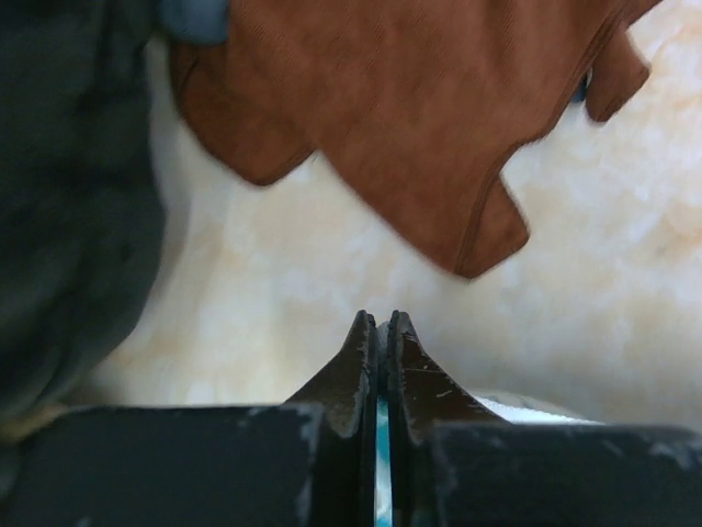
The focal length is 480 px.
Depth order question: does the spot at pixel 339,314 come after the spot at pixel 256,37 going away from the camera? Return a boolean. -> true
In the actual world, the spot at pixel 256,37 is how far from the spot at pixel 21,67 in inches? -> 3.8 inches
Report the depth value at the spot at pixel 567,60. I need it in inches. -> 8.4 inches
